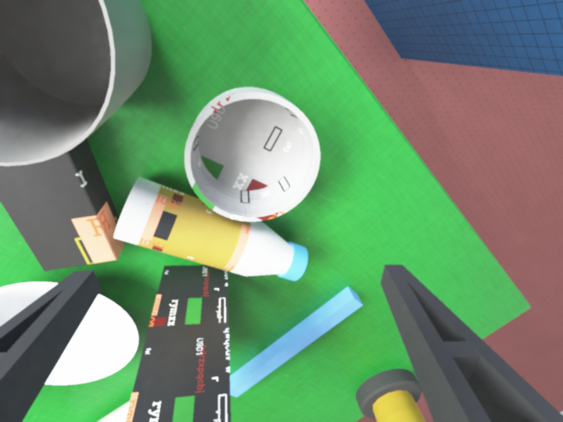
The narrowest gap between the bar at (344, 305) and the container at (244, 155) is 5.6 inches.
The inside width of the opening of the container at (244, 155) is 3.0 inches.
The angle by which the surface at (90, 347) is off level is 39 deg.
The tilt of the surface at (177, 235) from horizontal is 13 deg.
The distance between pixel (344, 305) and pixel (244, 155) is 7.2 inches.
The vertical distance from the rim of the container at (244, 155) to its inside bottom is 1.5 inches.
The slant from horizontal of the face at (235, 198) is 86 deg.
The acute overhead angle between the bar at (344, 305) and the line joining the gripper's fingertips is 42 deg.
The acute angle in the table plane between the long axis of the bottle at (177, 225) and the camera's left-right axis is 29 deg.
